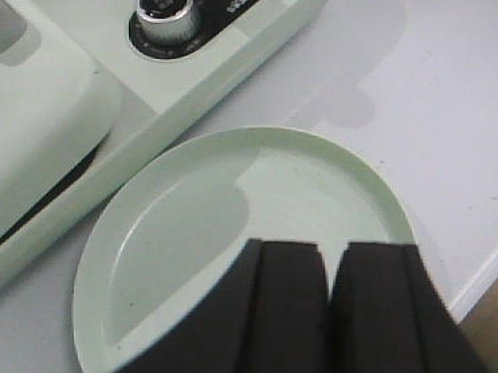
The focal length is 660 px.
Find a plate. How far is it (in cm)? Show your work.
Position in the image: (230, 187)
Edge pixels: (74, 289), (368, 166)
Size in pixels = sqrt((368 - 74)^2 + (289 - 166)^2) = 319 px
Real size ≈ 17.2 cm
Depth = focal length * real size / size in pixels = 660 * 17.2 / 319 = 35.6 cm
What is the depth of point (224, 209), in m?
0.38
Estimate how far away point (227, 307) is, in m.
0.09
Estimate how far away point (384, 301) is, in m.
0.10
